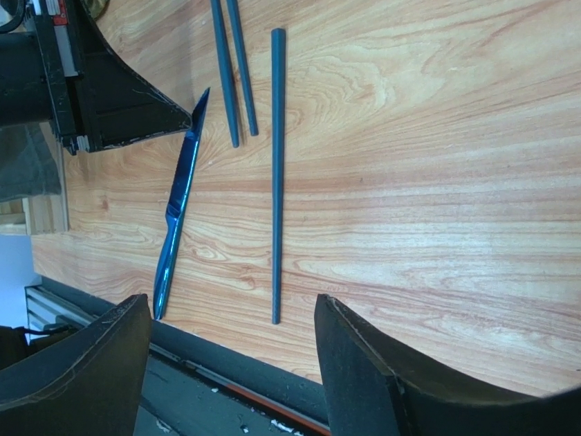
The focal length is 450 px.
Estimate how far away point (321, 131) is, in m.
0.26
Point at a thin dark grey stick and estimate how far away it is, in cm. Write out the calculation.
Location: (279, 35)
Edges: (278, 28), (278, 322)
Span in pixels = 322 - 28 = 294 px
True span ~ 18.7 cm
Distance = focal length * true span / span in pixels = 450 * 18.7 / 294 = 28.6 cm
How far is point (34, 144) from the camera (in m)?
0.53
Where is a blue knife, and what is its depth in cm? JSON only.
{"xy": [174, 215], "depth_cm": 39.3}
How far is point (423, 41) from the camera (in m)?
0.21
